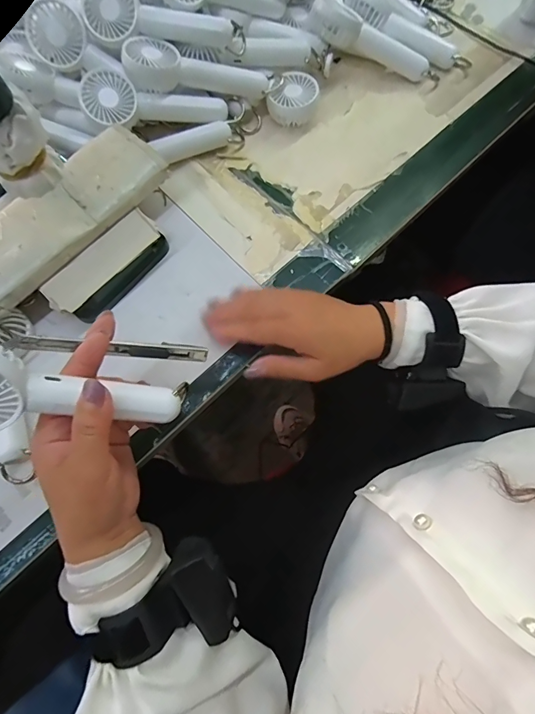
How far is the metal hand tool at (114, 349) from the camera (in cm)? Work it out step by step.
Opposite edges: (4, 341), (208, 354)
Physical span across the line of sight ≈ 14.8 cm
Apparent span = √((208 − 4)² + (354 − 341)²) = 204 px
Focal length ≈ 390 px
Depth = focal length × physical span / apparent span = 390 × 14.8 / 204 = 28.3 cm
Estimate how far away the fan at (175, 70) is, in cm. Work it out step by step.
Opposite edges: (121, 58), (267, 91)
Physical span across the line of sight ≈ 16.0 cm
Apparent span = √((267 − 121)² + (91 − 58)²) = 150 px
Depth = focal length × physical span / apparent span = 390 × 16.0 / 150 = 41.6 cm
